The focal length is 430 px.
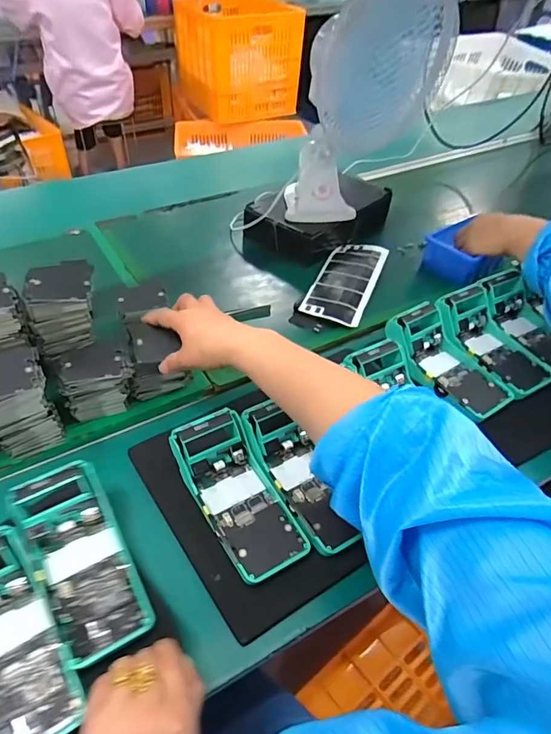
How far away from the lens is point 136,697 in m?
0.258

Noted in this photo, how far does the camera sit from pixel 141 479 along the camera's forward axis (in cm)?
46.8

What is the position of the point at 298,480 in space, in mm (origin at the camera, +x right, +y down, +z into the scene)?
(24, 127, 465)

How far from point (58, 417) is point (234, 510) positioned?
0.229 meters

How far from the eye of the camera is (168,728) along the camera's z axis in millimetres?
250

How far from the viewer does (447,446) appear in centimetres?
29.5

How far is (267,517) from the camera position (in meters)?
0.426

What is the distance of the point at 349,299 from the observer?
70.0cm

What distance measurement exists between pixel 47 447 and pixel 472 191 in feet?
4.547

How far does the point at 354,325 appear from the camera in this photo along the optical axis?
65.1 centimetres

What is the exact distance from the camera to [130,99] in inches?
80.43

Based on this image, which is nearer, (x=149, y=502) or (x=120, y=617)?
(x=120, y=617)

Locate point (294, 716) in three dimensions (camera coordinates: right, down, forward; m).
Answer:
(0.024, 0.432, 0.485)

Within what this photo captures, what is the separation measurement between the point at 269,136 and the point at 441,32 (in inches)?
66.83

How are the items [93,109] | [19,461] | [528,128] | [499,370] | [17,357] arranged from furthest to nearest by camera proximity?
[93,109]
[528,128]
[499,370]
[19,461]
[17,357]

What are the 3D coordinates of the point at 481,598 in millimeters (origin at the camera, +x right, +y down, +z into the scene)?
(115, 132, 240)

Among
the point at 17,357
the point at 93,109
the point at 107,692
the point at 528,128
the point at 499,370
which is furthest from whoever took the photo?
the point at 93,109

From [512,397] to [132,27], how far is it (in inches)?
86.32

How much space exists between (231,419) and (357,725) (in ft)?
0.931

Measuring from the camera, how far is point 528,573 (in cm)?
23.7

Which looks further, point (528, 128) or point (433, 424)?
point (528, 128)

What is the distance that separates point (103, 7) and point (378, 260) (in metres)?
1.754

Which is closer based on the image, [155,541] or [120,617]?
[120,617]
